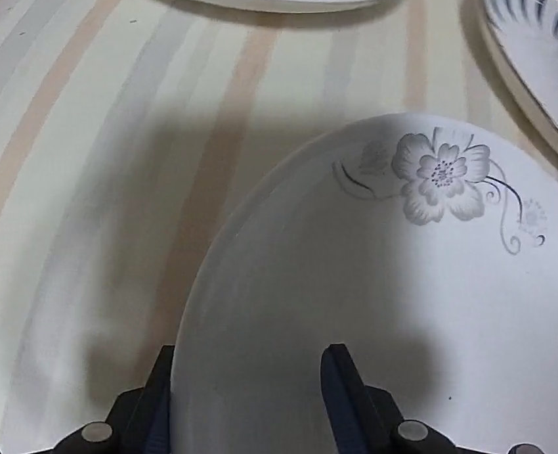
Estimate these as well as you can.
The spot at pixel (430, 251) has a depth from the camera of 164 mm.
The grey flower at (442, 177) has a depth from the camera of 170 mm.
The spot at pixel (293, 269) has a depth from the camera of 134 mm.
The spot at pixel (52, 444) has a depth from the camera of 119 mm.
